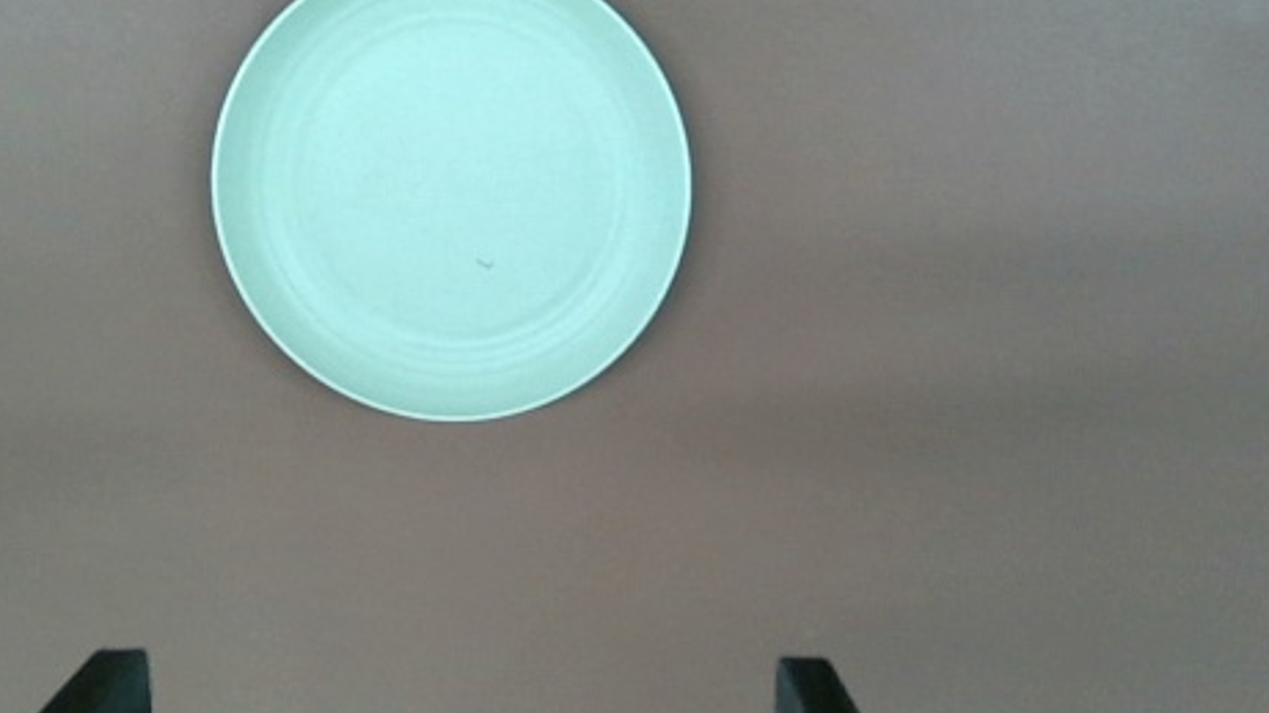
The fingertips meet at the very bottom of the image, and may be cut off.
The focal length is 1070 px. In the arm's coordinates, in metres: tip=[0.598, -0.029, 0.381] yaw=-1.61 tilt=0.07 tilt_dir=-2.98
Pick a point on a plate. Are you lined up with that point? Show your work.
Plate: at (455, 152)
Spot straight below the gripper: (503, 273)
Offset right in the picture ≈ -0.022 m
Offset up in the picture ≈ 0.059 m
Picture right, in the arm's axes = (cos(yaw), sin(yaw)) = (cos(-1.61), sin(-1.61)) = (-0.039, -0.999)
Picture up, in the arm's axes = (-sin(yaw), cos(yaw)) = (0.999, -0.039)
Move = offset right × picture right + offset up × picture up = -0.022 × (-0.039, -0.999) + 0.059 × (0.999, -0.039) = (0.060, 0.020) m
Target = tip + move = (0.598, -0.029) + (0.060, 0.020) = (0.658, -0.009) m
Length of the move = √(0.060² + 0.020²) = 0.063 m
Lined up (within 0.02 m)? 0.063 ≥ 0.02, so no
